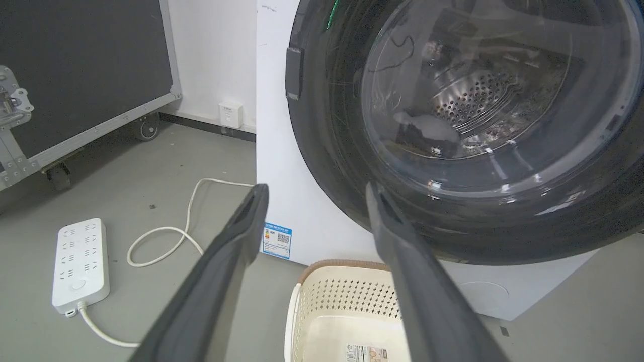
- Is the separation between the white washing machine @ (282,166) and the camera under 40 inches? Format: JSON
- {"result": true}
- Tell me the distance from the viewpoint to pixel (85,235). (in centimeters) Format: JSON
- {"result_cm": 59.0}
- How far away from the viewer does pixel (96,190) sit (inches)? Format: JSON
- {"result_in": 29.9}
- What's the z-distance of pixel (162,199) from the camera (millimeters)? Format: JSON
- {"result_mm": 763}
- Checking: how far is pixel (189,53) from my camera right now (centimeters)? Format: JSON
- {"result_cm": 95.5}
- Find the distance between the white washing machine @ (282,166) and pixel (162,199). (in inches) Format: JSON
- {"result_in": 21.3}
